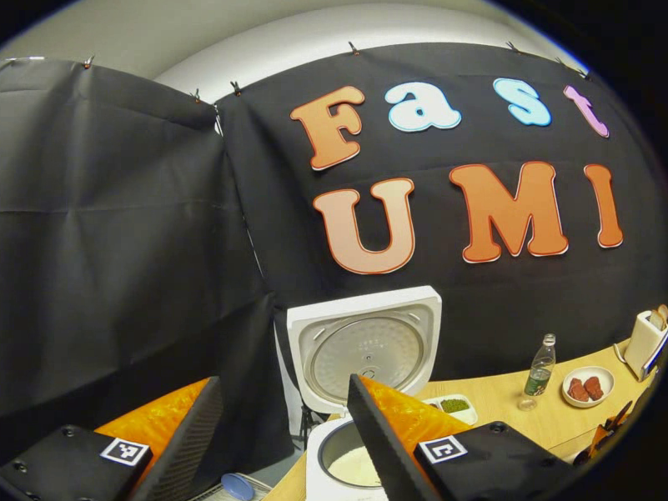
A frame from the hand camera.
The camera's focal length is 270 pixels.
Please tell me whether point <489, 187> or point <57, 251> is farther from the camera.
point <489, 187>
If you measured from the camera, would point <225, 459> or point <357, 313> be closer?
point <357, 313>
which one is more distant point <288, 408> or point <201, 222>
point <288, 408>
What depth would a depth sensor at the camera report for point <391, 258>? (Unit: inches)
31
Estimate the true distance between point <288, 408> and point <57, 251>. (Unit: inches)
49
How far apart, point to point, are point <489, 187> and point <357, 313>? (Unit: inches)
22
